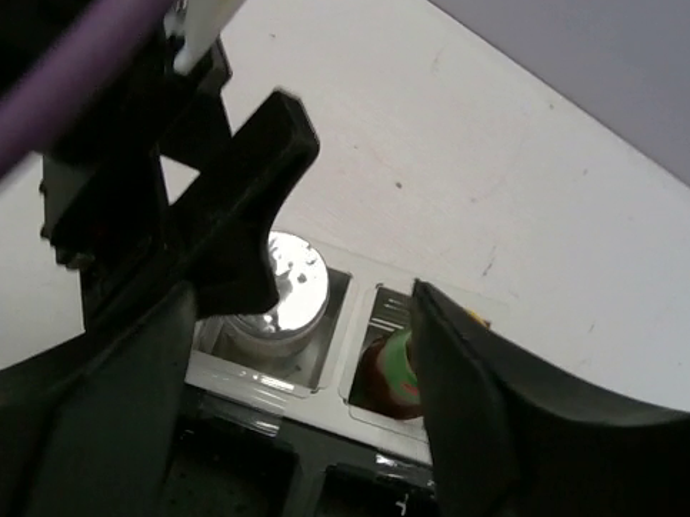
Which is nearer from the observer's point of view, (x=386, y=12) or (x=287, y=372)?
(x=287, y=372)

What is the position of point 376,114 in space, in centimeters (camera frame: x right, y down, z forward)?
(3.1, -14.4, 55.6)

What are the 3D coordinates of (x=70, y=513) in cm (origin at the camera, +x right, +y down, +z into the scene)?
(-3.9, 3.6, 7.8)

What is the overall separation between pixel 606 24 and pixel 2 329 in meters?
0.590

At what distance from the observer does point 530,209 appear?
54.6 centimetres

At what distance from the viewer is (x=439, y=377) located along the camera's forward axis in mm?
119

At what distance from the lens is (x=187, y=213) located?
0.166 metres

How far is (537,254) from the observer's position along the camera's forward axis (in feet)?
1.735

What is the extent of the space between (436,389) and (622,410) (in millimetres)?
55

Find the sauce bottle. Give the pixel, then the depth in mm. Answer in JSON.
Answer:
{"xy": [389, 374], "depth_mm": 300}

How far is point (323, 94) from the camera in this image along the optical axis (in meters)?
0.554

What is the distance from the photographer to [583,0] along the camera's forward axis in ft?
1.704

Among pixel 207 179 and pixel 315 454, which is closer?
pixel 207 179

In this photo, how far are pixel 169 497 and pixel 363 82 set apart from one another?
0.415 metres

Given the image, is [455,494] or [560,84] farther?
[560,84]

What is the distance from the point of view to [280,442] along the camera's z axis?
0.304 meters

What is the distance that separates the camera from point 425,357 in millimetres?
136

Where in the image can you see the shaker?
[286,293]

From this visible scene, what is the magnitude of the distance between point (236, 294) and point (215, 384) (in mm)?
114
